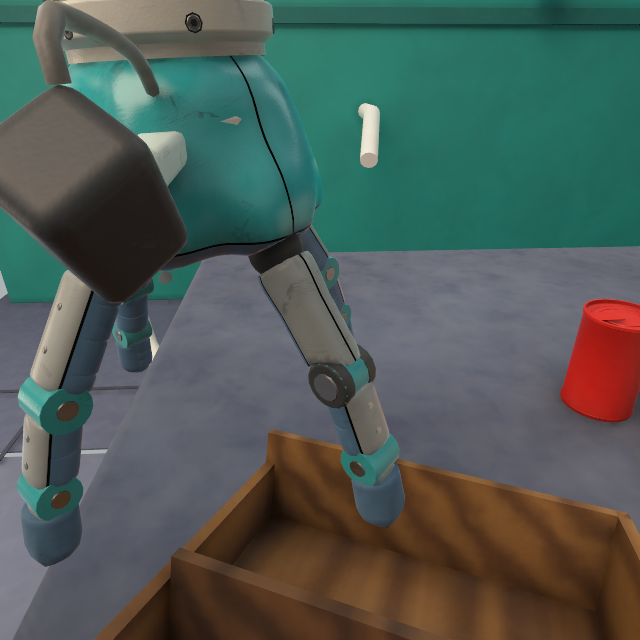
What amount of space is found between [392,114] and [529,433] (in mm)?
2150

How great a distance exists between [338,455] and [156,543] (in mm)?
127

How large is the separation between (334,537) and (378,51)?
228.3 cm

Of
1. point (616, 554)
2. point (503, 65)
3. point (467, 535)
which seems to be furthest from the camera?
point (503, 65)

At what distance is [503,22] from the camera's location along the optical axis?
2.081 m

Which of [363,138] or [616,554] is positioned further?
[363,138]

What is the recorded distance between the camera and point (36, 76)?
2.096 metres

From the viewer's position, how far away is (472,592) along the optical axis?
0.837ft

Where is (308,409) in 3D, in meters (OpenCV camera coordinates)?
(-0.010, 0.078, 0.413)

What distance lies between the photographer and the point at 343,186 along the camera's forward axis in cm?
238.3

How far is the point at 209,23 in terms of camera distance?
0.363ft

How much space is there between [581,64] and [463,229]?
2.931ft

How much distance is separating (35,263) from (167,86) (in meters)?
2.786

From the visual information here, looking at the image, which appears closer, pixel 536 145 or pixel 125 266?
pixel 125 266

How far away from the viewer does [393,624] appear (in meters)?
0.173

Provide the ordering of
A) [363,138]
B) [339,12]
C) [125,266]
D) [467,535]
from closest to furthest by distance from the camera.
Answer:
1. [125,266]
2. [467,535]
3. [363,138]
4. [339,12]

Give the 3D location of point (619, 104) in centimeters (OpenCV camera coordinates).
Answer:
(144.1, -103.7, 227.7)

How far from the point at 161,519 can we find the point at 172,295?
2.410 meters

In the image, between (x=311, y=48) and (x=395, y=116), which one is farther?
(x=395, y=116)

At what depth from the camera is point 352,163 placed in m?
2.335

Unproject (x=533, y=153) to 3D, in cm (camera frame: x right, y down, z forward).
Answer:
(106.4, -83.0, 235.9)

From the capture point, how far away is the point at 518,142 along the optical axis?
2332 millimetres

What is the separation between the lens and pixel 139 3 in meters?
0.104
